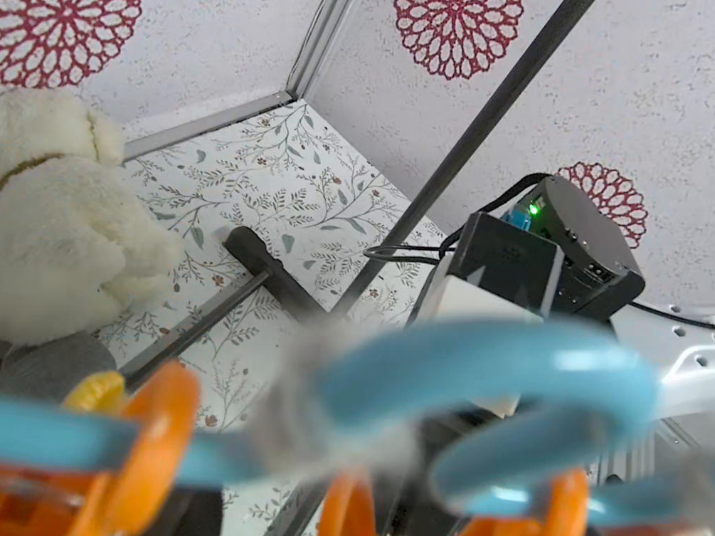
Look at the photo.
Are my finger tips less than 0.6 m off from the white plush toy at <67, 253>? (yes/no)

Yes

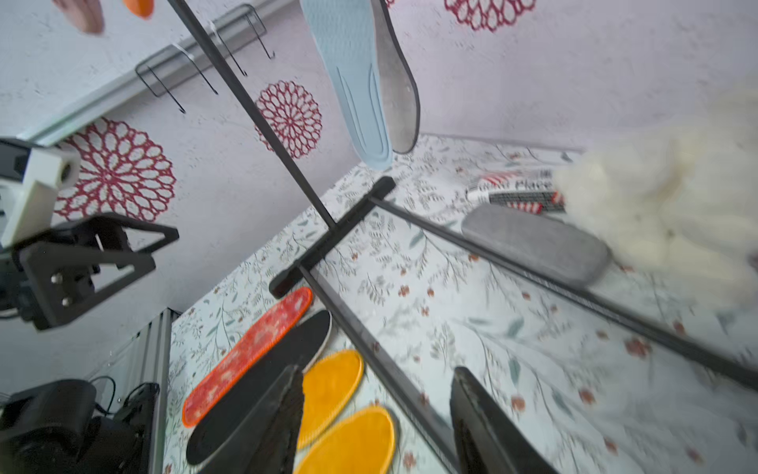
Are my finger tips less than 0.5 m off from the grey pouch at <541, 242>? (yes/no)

Yes

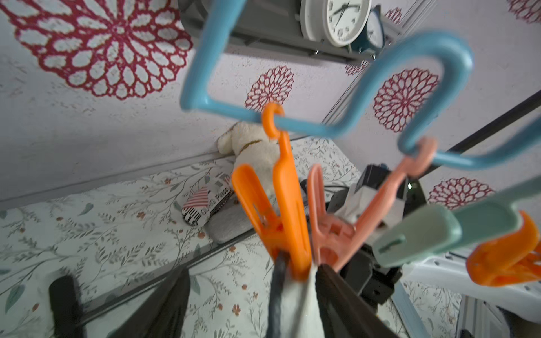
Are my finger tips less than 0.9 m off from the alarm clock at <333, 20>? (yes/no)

Yes

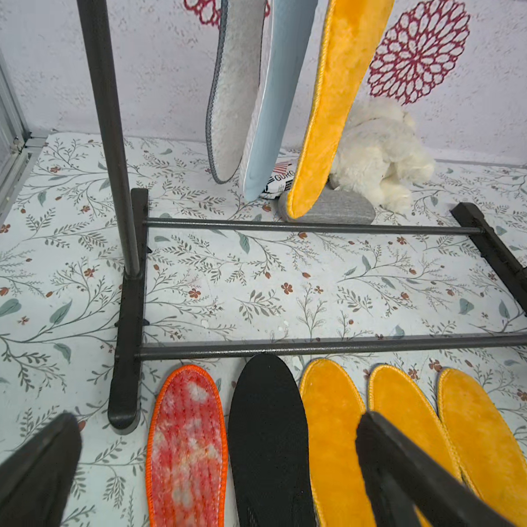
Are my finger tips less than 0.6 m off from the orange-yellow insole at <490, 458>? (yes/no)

Yes

